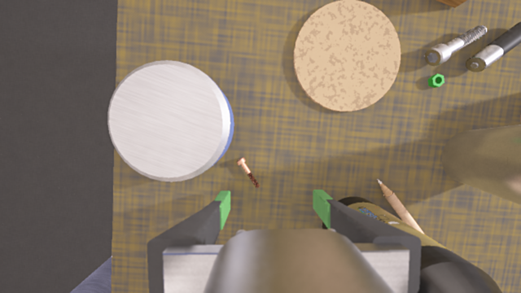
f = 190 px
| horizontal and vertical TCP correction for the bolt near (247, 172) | Left by 2.0 centimetres; up by 2.3 centimetres |
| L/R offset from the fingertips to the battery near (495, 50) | Right by 18.0 centimetres |
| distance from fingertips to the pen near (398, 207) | 11.3 centimetres |
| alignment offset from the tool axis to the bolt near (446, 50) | Right by 13.8 centimetres; up by 12.2 centimetres |
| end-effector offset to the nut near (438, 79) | Right by 14.5 centimetres; up by 10.3 centimetres; forward by 1.0 centimetres |
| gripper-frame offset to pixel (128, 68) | Left by 12.1 centimetres; up by 11.0 centimetres; forward by 0.6 centimetres |
